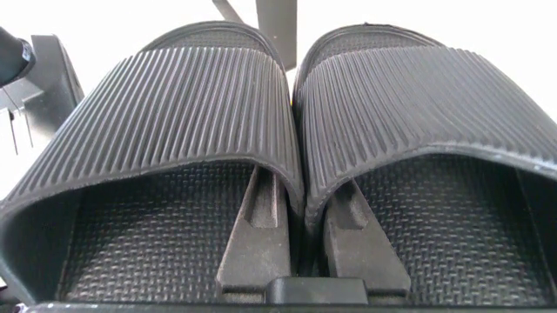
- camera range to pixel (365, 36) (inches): 5
